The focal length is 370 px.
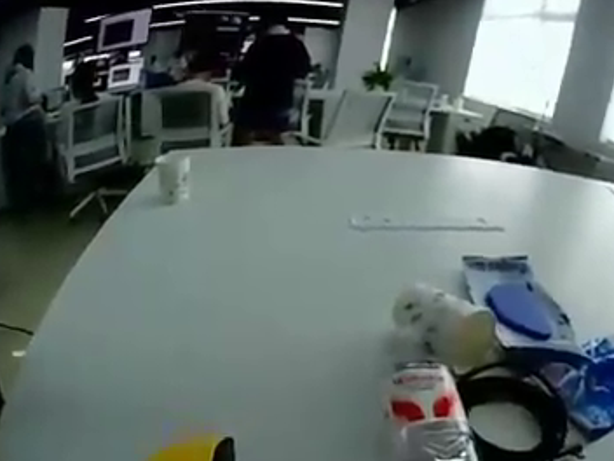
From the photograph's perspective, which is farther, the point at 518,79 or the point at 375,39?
the point at 375,39

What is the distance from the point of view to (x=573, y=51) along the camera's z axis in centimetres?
236.1

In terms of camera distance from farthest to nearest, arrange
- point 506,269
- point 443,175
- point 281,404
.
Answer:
point 443,175 → point 506,269 → point 281,404

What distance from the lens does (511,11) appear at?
10.380 feet

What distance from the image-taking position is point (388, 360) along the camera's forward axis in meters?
0.323

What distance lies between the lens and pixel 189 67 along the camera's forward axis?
293.6cm

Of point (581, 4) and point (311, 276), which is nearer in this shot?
point (311, 276)

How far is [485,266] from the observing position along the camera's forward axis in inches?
18.14

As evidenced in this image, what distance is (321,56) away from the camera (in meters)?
5.510

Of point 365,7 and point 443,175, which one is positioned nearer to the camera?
point 443,175

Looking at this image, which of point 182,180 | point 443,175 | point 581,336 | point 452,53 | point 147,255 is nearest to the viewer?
point 581,336

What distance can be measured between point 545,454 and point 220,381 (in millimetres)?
277

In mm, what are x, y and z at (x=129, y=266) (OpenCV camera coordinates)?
(-253, 39, 476)

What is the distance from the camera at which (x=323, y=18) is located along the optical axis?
525.1 cm

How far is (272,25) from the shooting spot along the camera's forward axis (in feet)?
7.939

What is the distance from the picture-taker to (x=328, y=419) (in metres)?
0.264

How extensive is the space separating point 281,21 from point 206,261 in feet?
8.145

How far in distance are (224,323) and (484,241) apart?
438 millimetres

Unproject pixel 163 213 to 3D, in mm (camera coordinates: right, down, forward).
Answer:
(-266, -37, 640)

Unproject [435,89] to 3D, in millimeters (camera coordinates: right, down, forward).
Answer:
(1082, -1317, 3068)

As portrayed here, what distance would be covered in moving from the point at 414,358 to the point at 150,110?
293.0cm

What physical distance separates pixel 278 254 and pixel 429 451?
358mm

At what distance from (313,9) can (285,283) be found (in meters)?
5.910
